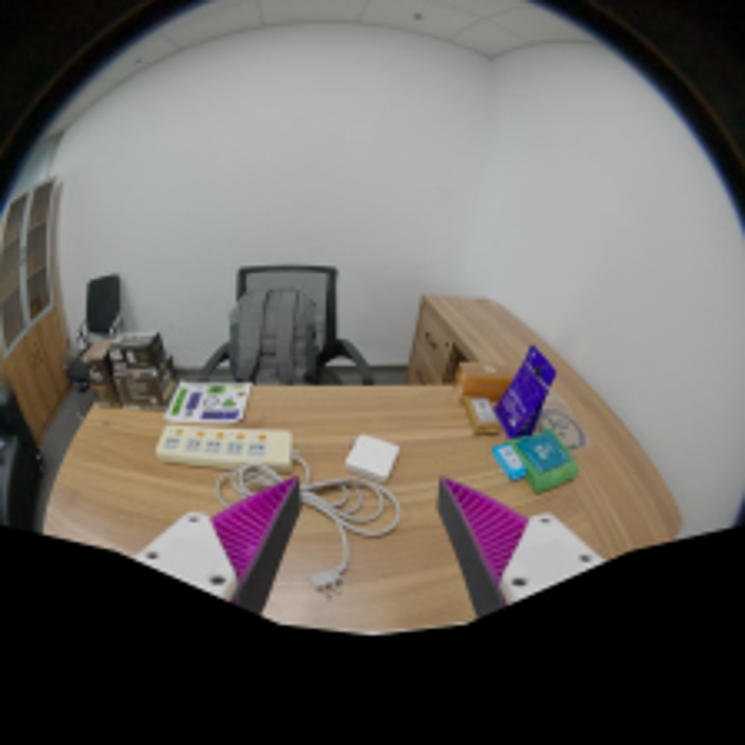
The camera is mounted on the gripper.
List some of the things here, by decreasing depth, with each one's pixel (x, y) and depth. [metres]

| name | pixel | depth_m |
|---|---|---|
| wooden cabinet | [437, 350] | 1.232 |
| black office chair | [317, 284] | 1.116 |
| gray backpack | [271, 330] | 0.980 |
| brown cardboard box | [480, 380] | 0.668 |
| brown cardboard box | [483, 420] | 0.596 |
| purple box | [517, 410] | 0.591 |
| sticker sheet | [191, 400] | 0.572 |
| small blue box | [507, 457] | 0.524 |
| green box | [547, 460] | 0.508 |
| white square box | [370, 457] | 0.494 |
| brown cardboard box | [144, 387] | 0.480 |
| beige power strip | [214, 447] | 0.443 |

